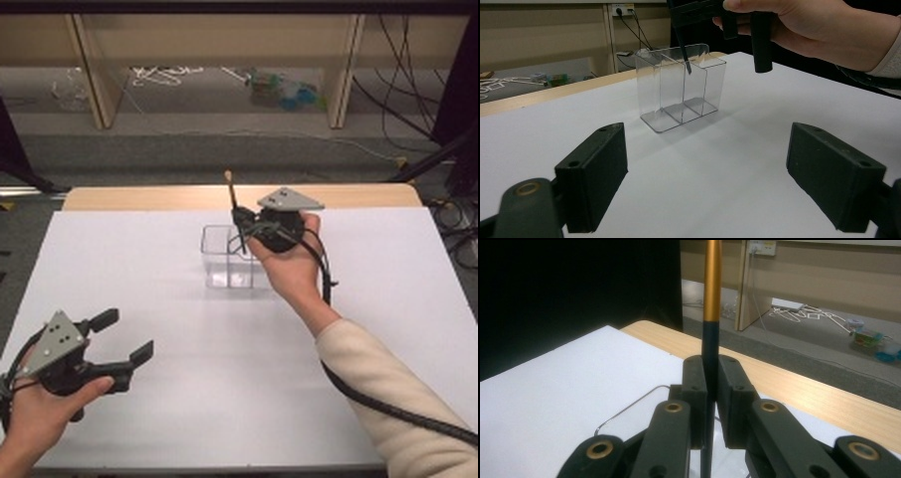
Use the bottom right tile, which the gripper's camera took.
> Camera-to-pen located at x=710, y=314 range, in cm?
9.7 cm.
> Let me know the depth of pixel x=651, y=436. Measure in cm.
5.7 cm.
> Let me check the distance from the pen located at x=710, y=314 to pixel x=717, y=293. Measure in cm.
1.0 cm.
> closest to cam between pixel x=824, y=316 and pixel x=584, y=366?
Pixel x=584, y=366.
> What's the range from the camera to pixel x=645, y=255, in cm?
112.0 cm.
